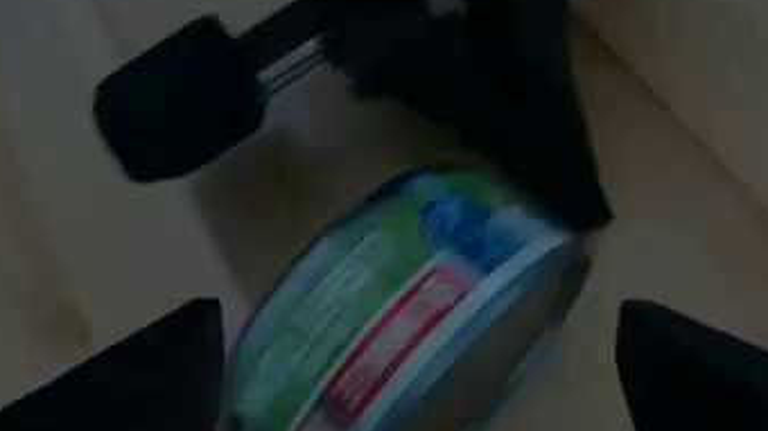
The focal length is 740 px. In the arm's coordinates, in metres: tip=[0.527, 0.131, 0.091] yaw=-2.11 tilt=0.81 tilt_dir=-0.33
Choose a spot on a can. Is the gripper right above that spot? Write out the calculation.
Can: pixel (398, 330)
Going straight down, the gripper lands at: (436, 348)
Error right in the image ≈ -0.007 m
Error up in the image ≈ 0.003 m
Image right, in the arm's axes = (cos(yaw), sin(yaw)) = (cos(-2.11), sin(-2.11)) = (-0.513, -0.858)
Image up, in the arm's axes = (-sin(yaw), cos(yaw)) = (0.858, -0.513)
Move = error right · image right + error up · image up = -0.007 · (-0.513, -0.858) + 0.003 · (0.858, -0.513) = (0.006, 0.004) m
Goal = tip + move = (0.527, 0.131) + (0.006, 0.004) = (0.533, 0.135) m
Distance to move = √(0.006² + 0.004²) = 0.007 m
Lined up (within 0.02 m)? 0.007 < 0.02, so yes
